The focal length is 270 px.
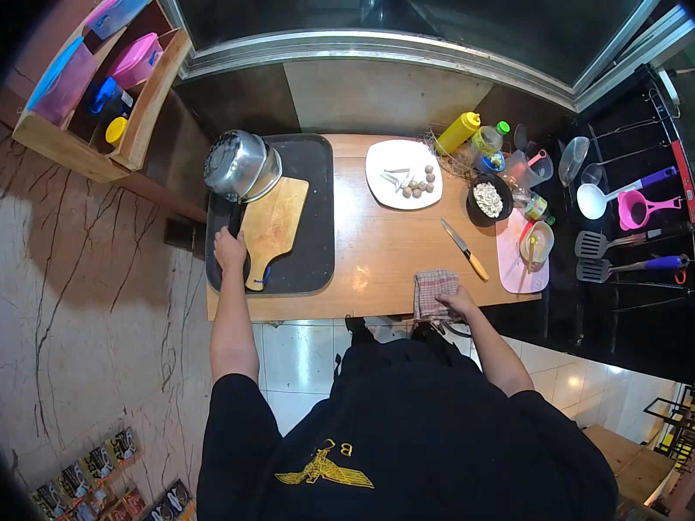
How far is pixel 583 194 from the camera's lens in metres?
0.46

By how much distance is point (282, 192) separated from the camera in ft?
2.23

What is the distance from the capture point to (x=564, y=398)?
1265 mm

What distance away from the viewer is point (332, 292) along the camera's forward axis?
2.238 ft

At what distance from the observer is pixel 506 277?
0.72m

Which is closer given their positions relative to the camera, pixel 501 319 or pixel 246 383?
pixel 246 383

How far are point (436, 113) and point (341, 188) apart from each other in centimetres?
36.3

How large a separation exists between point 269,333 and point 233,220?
886mm

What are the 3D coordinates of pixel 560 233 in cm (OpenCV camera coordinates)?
(66.6, -9.6, 64.0)

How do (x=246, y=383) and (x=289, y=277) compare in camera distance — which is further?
(x=289, y=277)

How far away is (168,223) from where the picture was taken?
72.0 centimetres

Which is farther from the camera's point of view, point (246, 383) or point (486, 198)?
point (486, 198)

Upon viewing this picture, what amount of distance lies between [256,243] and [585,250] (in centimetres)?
84.5

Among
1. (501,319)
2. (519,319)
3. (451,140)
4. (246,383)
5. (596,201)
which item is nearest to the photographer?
(246,383)

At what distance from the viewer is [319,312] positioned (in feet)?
2.23

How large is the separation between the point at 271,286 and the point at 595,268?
0.84 m

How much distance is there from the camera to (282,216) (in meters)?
0.67

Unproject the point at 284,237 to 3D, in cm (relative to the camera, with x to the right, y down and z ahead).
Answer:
(-15.9, -5.7, 65.6)

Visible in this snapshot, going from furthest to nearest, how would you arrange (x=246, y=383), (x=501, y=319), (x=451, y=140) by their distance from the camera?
(x=501, y=319) → (x=451, y=140) → (x=246, y=383)

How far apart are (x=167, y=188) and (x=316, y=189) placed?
409 mm

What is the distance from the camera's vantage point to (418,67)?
47.6 cm

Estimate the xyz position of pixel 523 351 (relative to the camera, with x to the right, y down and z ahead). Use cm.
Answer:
(110.4, 56.6, 134.4)

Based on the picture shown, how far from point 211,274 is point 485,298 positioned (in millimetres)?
779
